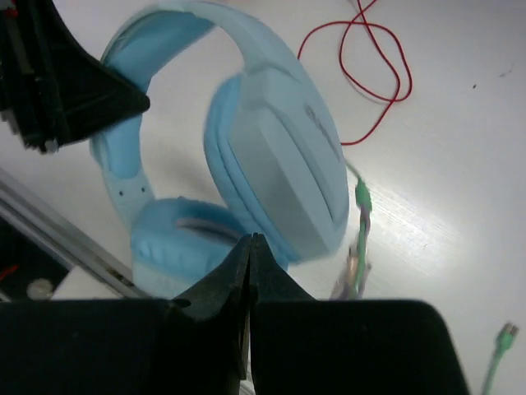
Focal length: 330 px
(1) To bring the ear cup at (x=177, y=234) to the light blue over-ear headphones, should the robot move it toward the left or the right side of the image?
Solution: right
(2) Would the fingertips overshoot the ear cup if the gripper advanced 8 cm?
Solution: yes
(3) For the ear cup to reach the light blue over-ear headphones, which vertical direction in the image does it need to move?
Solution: up
